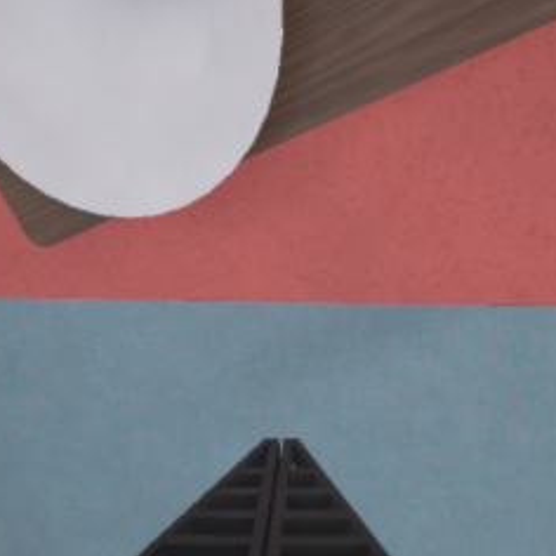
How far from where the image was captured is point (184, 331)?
1429 mm

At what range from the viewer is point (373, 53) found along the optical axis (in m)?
0.280

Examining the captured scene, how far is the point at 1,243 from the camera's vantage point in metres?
0.404

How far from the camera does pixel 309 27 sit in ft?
0.939

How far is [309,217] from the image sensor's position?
0.322 metres

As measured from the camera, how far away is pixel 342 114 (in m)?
0.295

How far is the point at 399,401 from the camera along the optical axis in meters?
1.296

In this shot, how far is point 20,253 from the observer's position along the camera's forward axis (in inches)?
15.79

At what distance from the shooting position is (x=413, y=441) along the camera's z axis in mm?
1320
